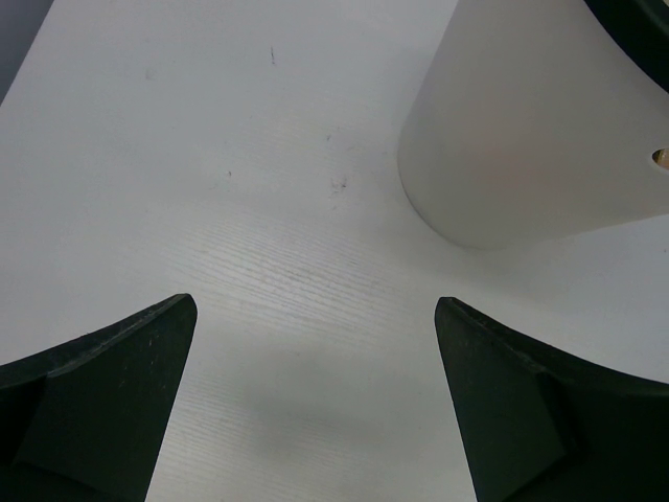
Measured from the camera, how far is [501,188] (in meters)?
0.22

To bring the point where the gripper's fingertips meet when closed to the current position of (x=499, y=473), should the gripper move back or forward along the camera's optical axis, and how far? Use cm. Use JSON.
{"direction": "back", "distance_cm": 5.3}

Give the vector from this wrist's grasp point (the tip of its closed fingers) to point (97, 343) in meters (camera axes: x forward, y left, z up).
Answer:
(-0.055, 0.049, -0.003)

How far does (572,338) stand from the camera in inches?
13.38

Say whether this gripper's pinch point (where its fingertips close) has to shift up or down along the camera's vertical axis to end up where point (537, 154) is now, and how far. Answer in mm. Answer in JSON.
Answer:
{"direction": "up", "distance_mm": 62}

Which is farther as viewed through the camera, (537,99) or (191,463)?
(191,463)

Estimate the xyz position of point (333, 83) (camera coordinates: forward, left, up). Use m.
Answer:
(0.358, -0.003, 0.153)

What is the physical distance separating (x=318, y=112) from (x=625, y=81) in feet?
0.85

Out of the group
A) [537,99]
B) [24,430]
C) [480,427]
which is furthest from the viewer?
[537,99]

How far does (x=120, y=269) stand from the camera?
316 millimetres

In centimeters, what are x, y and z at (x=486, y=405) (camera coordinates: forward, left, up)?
(10.4, -4.0, -3.8)

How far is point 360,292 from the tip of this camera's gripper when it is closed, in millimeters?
183

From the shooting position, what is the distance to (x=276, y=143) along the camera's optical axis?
13.55 inches

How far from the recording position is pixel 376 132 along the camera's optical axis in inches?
13.94

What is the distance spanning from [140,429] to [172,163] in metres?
0.27

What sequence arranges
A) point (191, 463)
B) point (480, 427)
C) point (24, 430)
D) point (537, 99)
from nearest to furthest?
point (24, 430) < point (480, 427) < point (537, 99) < point (191, 463)

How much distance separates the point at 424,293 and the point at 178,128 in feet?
0.81

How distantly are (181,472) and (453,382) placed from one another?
0.824 feet

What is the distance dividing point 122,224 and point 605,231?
0.41m

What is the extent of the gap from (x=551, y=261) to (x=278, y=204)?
0.780 feet

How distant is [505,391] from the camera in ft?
0.30

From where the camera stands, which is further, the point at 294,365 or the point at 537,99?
the point at 294,365

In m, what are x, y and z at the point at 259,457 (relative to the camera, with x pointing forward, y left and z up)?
(0.303, 0.053, -0.149)

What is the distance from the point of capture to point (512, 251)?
1.138ft

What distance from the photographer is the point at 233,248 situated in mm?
327

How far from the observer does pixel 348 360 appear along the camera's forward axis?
1.052 feet

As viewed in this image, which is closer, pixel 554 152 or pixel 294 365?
pixel 554 152
